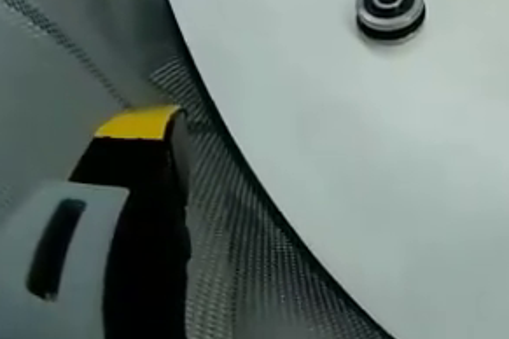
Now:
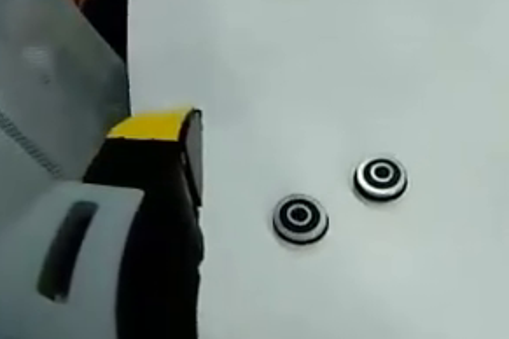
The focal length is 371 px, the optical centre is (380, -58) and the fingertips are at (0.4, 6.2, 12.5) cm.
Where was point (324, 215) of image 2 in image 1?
out of view
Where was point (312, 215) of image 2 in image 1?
out of view
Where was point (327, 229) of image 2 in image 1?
[423, 14]
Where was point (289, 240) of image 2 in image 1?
[382, 34]
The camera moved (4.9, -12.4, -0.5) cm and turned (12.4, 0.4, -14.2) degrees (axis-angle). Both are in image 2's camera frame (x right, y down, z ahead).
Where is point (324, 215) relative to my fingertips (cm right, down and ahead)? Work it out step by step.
Same point in image 1: out of view, so can't triangulate
Depth by eye ≈ 22.3 cm
Right of the camera ≈ -4.3 cm
Down from the camera ≈ 20.8 cm
From the fingertips = (right, down, depth) − fingertips = (-4.3, 20.8, 22.3) − (0.4, 6.2, 12.5) = (-4.7, 14.6, 9.8) cm
Would the fingertips close on that exact spot? no
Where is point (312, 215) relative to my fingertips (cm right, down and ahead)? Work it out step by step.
Same point in image 1: out of view, so can't triangulate
Depth by eye ≈ 22.0 cm
Right of the camera ≈ -5.2 cm
Down from the camera ≈ 20.7 cm
From the fingertips = (right, down, depth) − fingertips = (-5.2, 20.7, 22.0) − (0.4, 6.2, 12.5) = (-5.6, 14.5, 9.5) cm
Would the fingertips close on that exact spot? no
